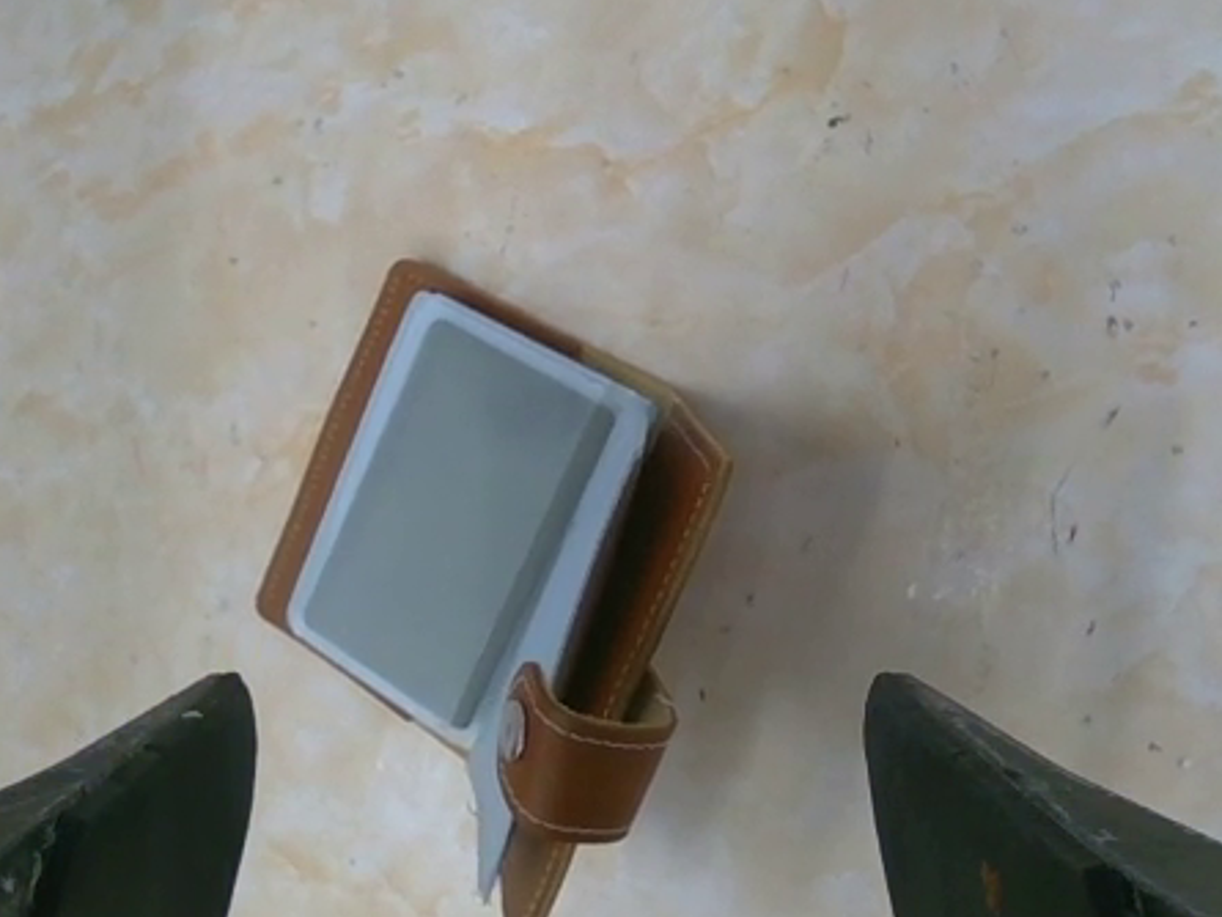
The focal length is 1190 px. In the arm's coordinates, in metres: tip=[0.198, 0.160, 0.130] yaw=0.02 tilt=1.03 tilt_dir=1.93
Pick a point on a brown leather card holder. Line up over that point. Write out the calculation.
Brown leather card holder: pixel (586, 728)
Where the gripper would land: (837, 664)
Gap right in the picture ≈ -0.017 m
Gap up in the picture ≈ -0.009 m
Picture right, in the arm's axes = (cos(yaw), sin(yaw)) = (cos(0.02), sin(0.02)) = (1.000, 0.020)
Picture up, in the arm's axes = (-sin(yaw), cos(yaw)) = (-0.020, 1.000)
Move = gap right × picture right + gap up × picture up = -0.017 × (1.000, 0.020) + (-0.009) × (-0.020, 1.000) = (-0.017, -0.009) m
Goal = tip + move = (0.198, 0.160) + (-0.017, -0.009) = (0.181, 0.151) m
Length of the move = √((-0.017)² + (-0.009)²) = 0.019 m
Lined up to begin with (within 0.02 m)? 0.019 < 0.02, so yes
